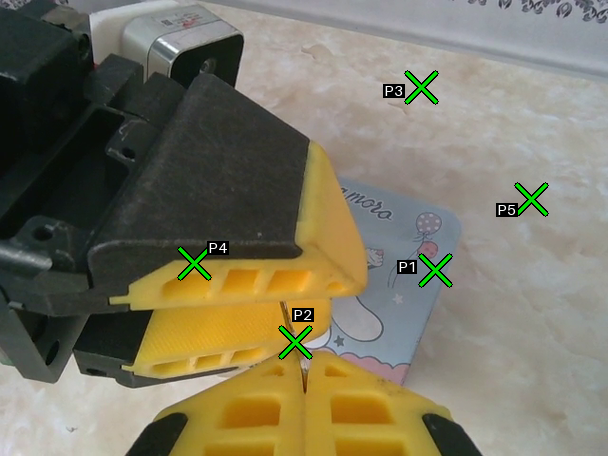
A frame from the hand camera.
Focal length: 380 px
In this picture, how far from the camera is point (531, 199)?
Close to 323 mm.
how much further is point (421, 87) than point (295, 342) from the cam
305 mm more distance.
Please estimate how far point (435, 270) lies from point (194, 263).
181 mm
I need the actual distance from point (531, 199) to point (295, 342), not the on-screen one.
About 296 mm, straight-line.
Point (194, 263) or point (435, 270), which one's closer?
It's point (194, 263).
